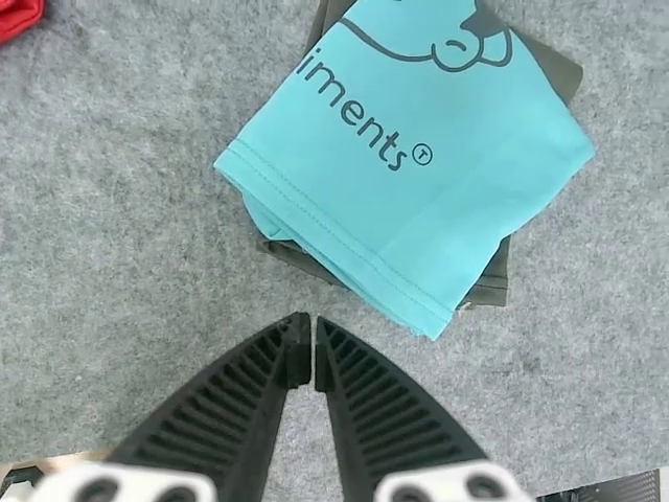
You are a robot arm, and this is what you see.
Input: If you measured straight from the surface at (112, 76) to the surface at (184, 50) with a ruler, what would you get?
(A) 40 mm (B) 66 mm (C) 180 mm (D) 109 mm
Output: (A) 40 mm
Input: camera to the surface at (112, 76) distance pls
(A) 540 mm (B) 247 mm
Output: (B) 247 mm
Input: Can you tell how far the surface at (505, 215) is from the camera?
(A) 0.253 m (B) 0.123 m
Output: (A) 0.253 m
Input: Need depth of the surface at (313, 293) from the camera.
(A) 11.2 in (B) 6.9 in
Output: (A) 11.2 in
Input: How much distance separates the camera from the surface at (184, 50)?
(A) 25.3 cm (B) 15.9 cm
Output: (A) 25.3 cm
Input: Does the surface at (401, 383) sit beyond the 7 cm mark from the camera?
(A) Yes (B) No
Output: (A) Yes
